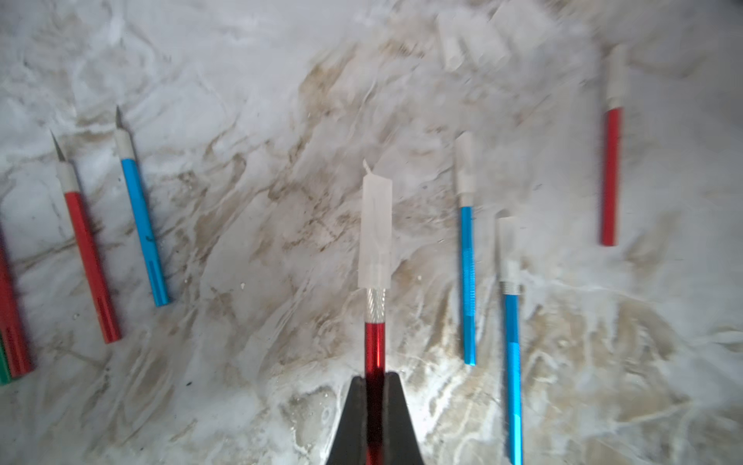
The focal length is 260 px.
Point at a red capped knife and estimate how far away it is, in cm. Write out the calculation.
Pixel: (611, 173)
Endpoints: (610, 245), (617, 45)
Span in the image = √((617 − 610)² + (245 − 45)²) = 200 px
True span ≈ 15.5 cm
Distance = focal length × true span / span in the image = 260 × 15.5 / 200 = 20.1 cm
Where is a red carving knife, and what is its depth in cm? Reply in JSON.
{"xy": [375, 345], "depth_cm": 9.4}
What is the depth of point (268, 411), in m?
0.16
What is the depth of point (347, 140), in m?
0.19
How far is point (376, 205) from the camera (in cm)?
10.0
